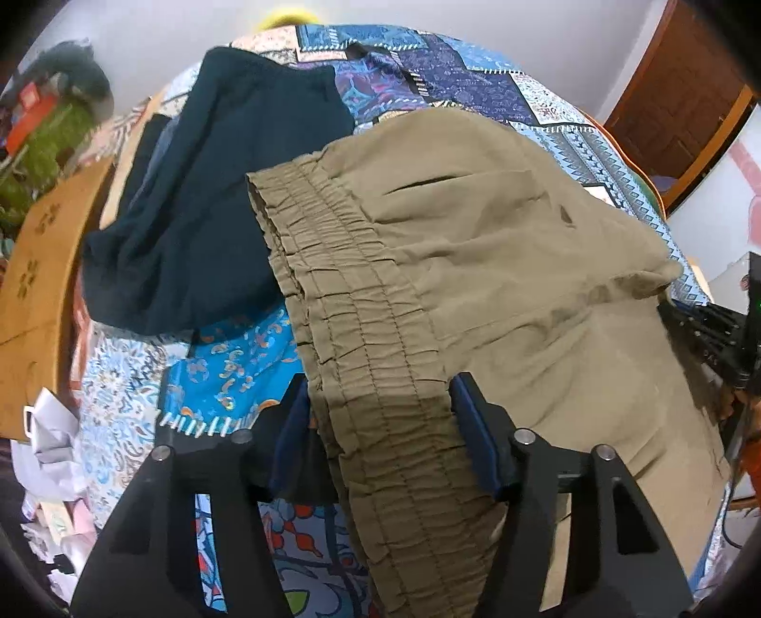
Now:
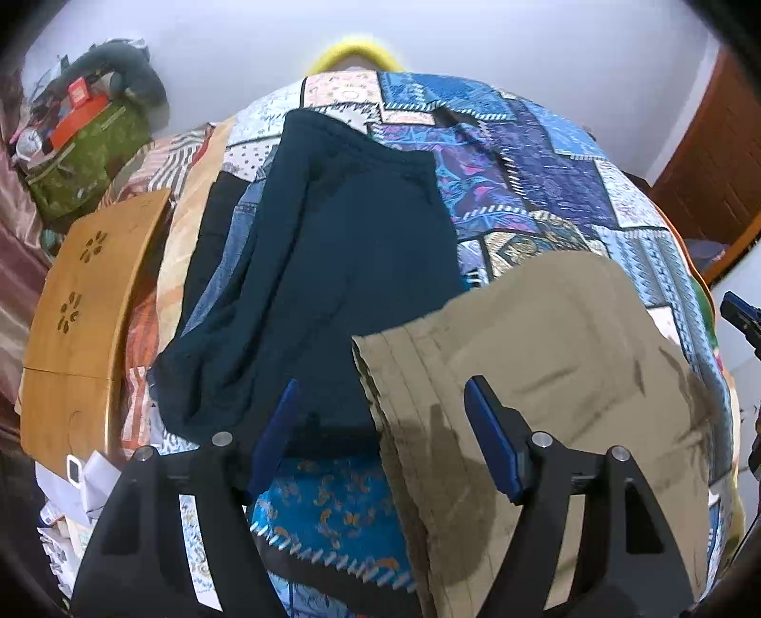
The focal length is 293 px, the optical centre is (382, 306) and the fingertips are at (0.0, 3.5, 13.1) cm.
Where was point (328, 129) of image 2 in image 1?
[239, 57]
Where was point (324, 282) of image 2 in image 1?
[228, 165]
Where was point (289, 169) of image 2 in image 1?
[202, 88]
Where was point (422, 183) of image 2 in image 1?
[322, 89]
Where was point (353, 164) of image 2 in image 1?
[260, 81]
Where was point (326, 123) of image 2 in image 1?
[238, 53]
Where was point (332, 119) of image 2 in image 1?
[244, 51]
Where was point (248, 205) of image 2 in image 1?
[171, 127]
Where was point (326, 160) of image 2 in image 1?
[235, 79]
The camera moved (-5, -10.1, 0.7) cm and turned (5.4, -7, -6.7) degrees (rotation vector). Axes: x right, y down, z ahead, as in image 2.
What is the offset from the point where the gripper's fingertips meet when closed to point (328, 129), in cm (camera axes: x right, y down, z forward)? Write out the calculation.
Match in image 1: (239, 57)
Lens distortion: too large to triangulate
Depth by eye ≈ 24.2 cm
Right of the camera ≈ -5.1 cm
Down from the camera ≈ -17.0 cm
From the fingertips = (right, down, depth) - fingertips = (-5.1, -17.0, 24.2) - (0.0, 3.5, 13.1) = (-5.1, -20.5, 11.1) cm
Between the fingers? no
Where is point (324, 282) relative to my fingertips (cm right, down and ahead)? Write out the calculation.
Match in image 1: (228, 165)
Lens distortion: too large to triangulate
Depth by eye ≈ 23.7 cm
Right of the camera = (x - centre x) · depth / focal length = (324 - 382) · 23.7 / 293 = -4.7 cm
Down from the camera = (y - centre y) · depth / focal length = (282 - 306) · 23.7 / 293 = -1.9 cm
From the fingertips = (right, down, depth) - fingertips = (-4.7, -1.9, 23.7) - (0.0, 3.5, 13.1) = (-4.7, -5.4, 10.6) cm
Between the fingers? no
